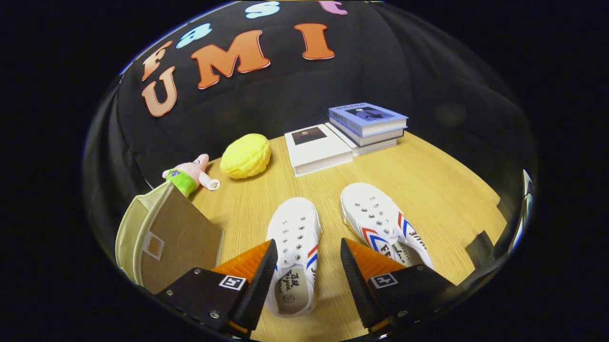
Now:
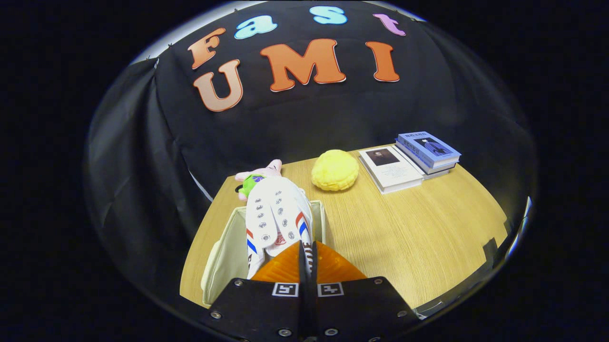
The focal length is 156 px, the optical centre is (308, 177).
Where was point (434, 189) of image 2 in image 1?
[372, 166]
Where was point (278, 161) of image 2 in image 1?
[204, 156]
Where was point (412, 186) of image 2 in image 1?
[339, 164]
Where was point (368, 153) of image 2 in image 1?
[294, 134]
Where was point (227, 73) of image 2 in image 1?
[164, 80]
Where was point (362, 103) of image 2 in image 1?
[291, 85]
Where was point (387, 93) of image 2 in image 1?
[321, 72]
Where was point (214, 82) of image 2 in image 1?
[156, 90]
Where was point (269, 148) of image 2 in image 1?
[208, 145]
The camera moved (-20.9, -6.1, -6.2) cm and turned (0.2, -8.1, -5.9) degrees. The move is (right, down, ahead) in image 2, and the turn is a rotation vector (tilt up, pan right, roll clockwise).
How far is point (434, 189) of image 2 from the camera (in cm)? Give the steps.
Same point in image 1: (372, 166)
Lens distortion: too large to triangulate
Depth by eye ≈ 39.6 cm
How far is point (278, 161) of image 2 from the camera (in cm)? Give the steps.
Same point in image 1: (204, 156)
Lens distortion: too large to triangulate
Depth by eye ≈ 64.6 cm
